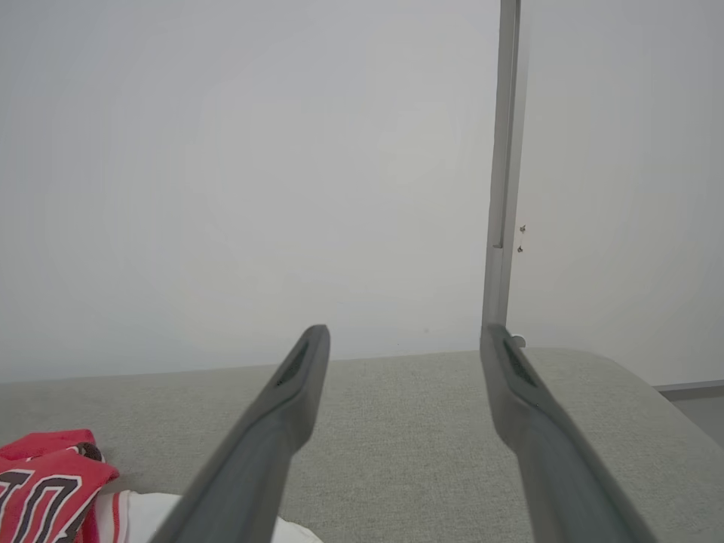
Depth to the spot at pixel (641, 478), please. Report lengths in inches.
10.5
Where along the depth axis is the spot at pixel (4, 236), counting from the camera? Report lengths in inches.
22.7
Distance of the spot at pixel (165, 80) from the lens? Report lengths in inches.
20.3
